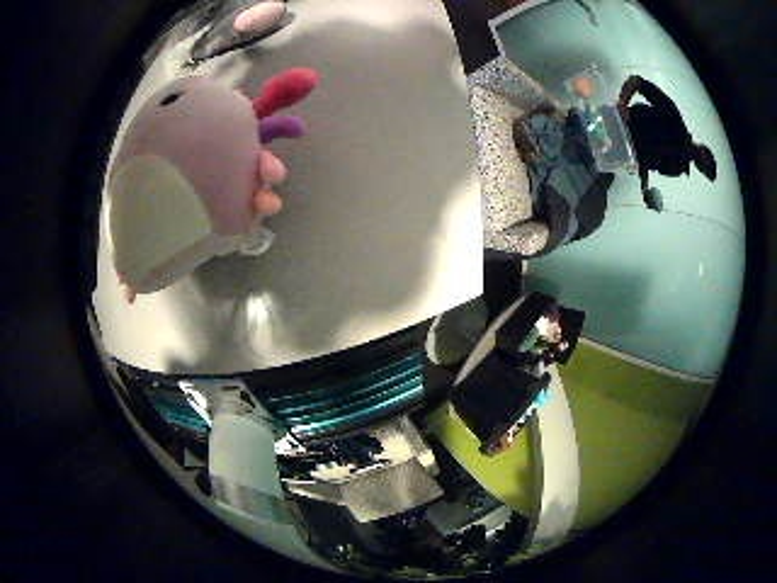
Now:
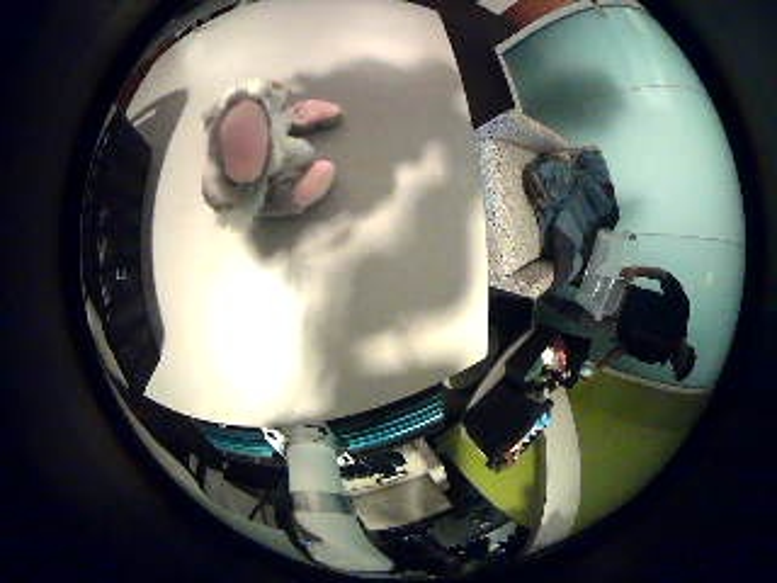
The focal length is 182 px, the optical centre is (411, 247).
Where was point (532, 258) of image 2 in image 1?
[524, 217]
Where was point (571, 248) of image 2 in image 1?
[566, 209]
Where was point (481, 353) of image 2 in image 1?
[476, 286]
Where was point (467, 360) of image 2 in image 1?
[454, 293]
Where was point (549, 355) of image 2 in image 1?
[545, 325]
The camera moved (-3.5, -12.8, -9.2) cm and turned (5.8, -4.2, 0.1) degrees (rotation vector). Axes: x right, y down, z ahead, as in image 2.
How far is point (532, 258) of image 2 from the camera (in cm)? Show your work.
In image 1: (524, 217)
Lens distortion: too large to triangulate
Depth by eye ≈ 87.9 cm
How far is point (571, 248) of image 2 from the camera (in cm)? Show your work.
In image 1: (566, 209)
Lens distortion: too large to triangulate
Depth by eye ≈ 74.8 cm
